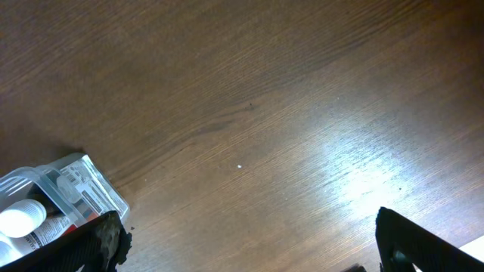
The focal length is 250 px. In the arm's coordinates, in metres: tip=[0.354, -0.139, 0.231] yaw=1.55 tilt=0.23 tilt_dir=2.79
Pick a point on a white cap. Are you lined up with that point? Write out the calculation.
White cap: at (23, 216)
Where the gripper would land: (227, 123)
Offset right in the image ≈ -0.188 m
Offset up in the image ≈ -0.066 m
Image right, in the arm's axes = (cos(yaw), sin(yaw)) = (cos(1.55), sin(1.55)) = (0.021, 1.000)
Image up, in the arm's axes = (-sin(yaw), cos(yaw)) = (-1.000, 0.021)
Move = offset right × image right + offset up × image up = -0.188 × (0.021, 1.000) + (-0.066) × (-1.000, 0.021) = (0.062, -0.189) m
New position = tip + move = (0.354, -0.139) + (0.062, -0.189) = (0.416, -0.328) m
Distance to move = √(0.062² + (-0.189)²) = 0.199 m
Lined up (within 0.02 m)? 0.199 ≥ 0.02, so no
